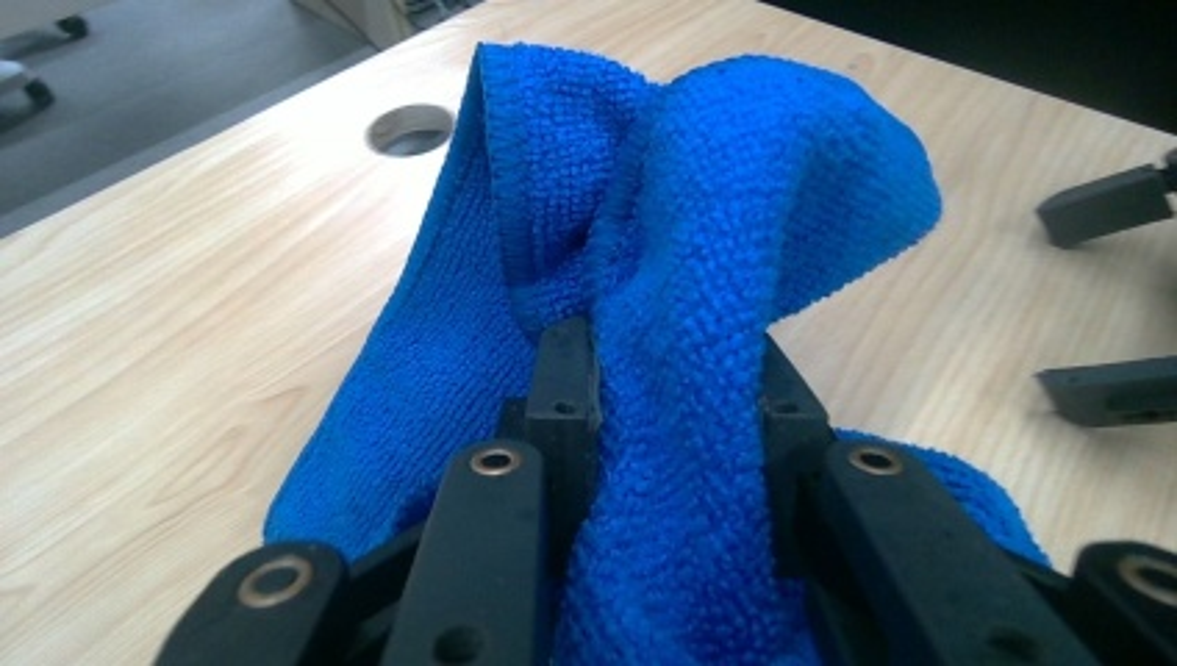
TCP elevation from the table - 10 centimetres.
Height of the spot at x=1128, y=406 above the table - 2 centimetres.
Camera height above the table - 20 centimetres.
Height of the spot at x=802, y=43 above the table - 0 centimetres.
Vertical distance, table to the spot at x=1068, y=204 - 2 centimetres.
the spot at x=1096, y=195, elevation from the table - 3 centimetres.
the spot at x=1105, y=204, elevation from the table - 3 centimetres.
